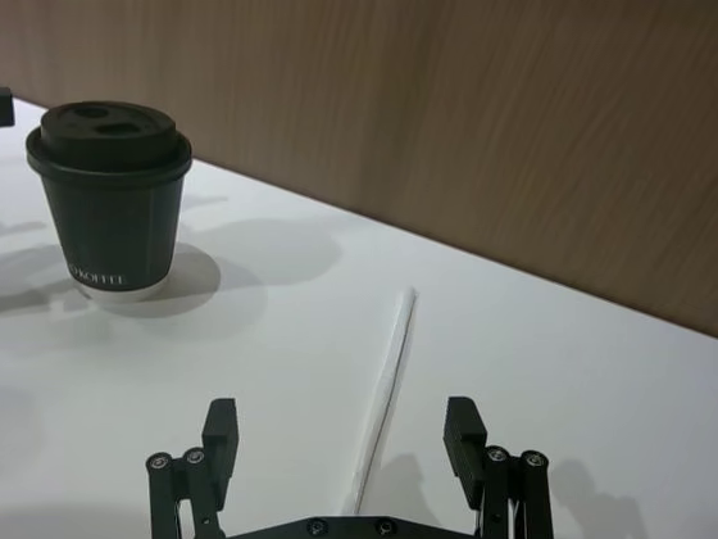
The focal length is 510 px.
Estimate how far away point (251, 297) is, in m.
0.354
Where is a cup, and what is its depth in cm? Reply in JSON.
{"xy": [113, 205], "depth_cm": 27.0}
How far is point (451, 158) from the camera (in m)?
0.418
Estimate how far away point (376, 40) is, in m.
0.393
